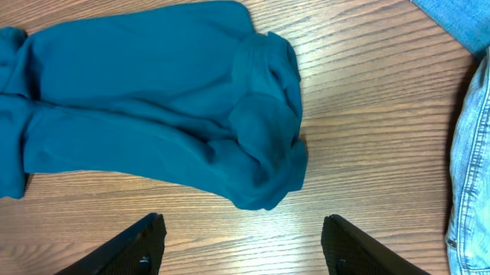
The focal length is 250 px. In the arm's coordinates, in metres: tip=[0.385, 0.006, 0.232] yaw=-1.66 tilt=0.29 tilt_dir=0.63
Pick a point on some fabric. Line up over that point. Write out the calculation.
Fabric: pixel (150, 94)
Spot straight below the gripper: (277, 130)
Offset right in the image ~ -0.182 m
Offset up in the image ~ 0.037 m
Image right, in the arm's axes = (cos(yaw), sin(yaw)) = (cos(-1.66), sin(-1.66)) = (-0.089, -0.996)
Image up, in the arm's axes = (-sin(yaw), cos(yaw)) = (0.996, -0.089)
Move = offset right * image right + offset up * image up = -0.182 * (-0.089, -0.996) + 0.037 * (0.996, -0.089) = (0.053, 0.178) m
Goal = tip + move = (0.385, 0.006) + (0.053, 0.178) = (0.438, 0.184) m
Length of the move = sqrt(0.053**2 + 0.178**2) = 0.186 m
Lined up to begin with (within 0.02 m)? 0.186 >= 0.02, so no
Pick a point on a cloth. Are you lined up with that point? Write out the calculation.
Cloth: pixel (468, 231)
Spot straight below the gripper: (277, 130)
Offset right in the image ~ 0.216 m
Offset up in the image ~ -0.108 m
Image right, in the arm's axes = (cos(yaw), sin(yaw)) = (cos(-1.66), sin(-1.66)) = (-0.089, -0.996)
Image up, in the arm's axes = (-sin(yaw), cos(yaw)) = (0.996, -0.089)
Move = offset right * image right + offset up * image up = 0.216 * (-0.089, -0.996) + (-0.108) * (0.996, -0.089) = (-0.127, -0.206) m
Goal = tip + move = (0.385, 0.006) + (-0.127, -0.206) = (0.258, -0.200) m
Length of the move = sqrt((-0.127)**2 + (-0.206)**2) = 0.242 m
Lined up (within 0.02 m)? 0.242 >= 0.02, so no
